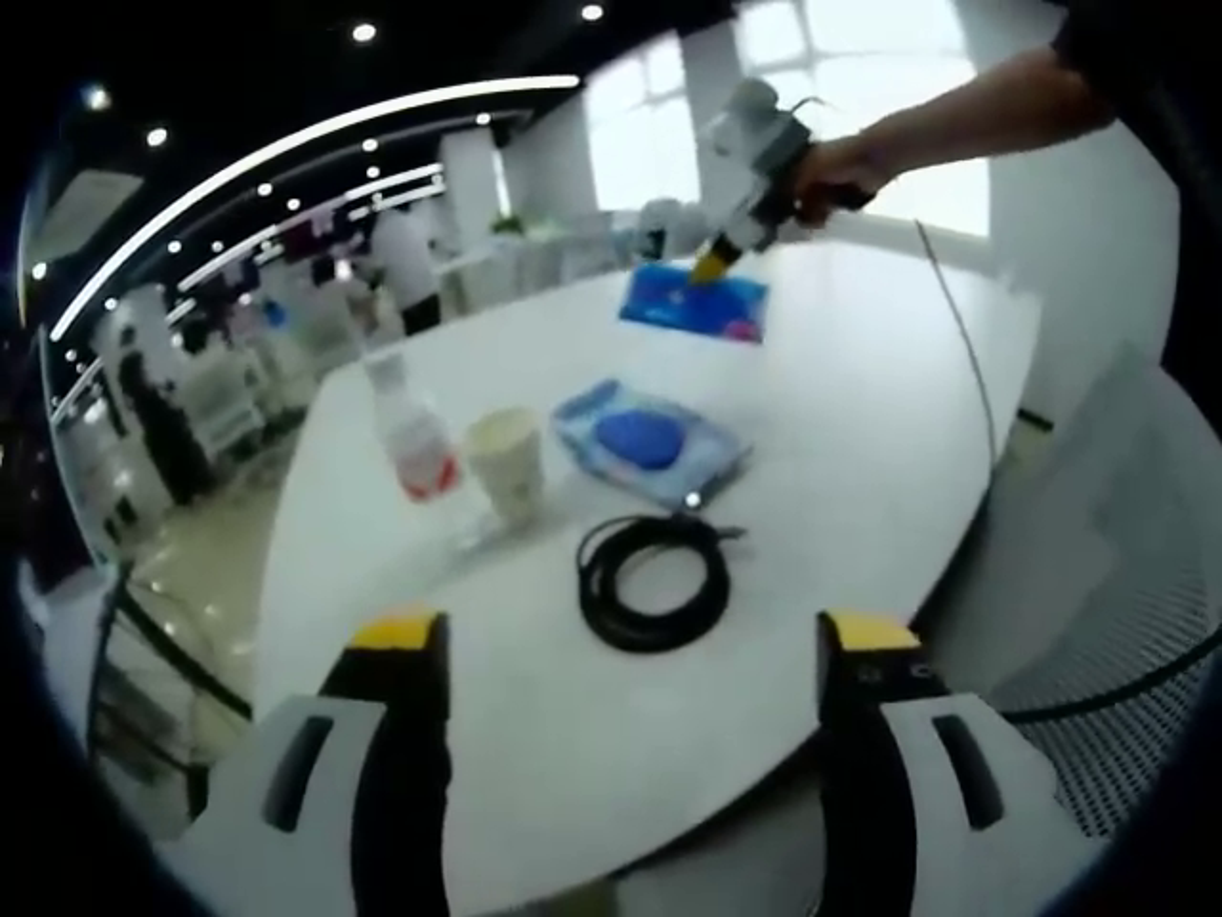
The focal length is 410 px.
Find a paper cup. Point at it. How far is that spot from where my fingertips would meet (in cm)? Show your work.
Where the fingertips would meet: pixel (620, 605), depth ~ 12.4 cm
Paper cup: pixel (503, 440), depth ~ 30.7 cm
Forward = object depth - fingertip depth = 30.7 - 12.4 = 18.3 cm
Right of the fingertips ~ -9.5 cm
Down from the fingertips ~ -5.7 cm
Distance = sqrt(forward**2 + right**2 + down**2) = sqrt(18.3**2 + (-9.5)**2 + (-5.7)**2) = 21.4 cm
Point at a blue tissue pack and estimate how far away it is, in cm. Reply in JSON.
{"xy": [722, 306], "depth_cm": 34.5}
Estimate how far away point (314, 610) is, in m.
0.266
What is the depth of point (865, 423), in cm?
40.4
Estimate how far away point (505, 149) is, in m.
5.087
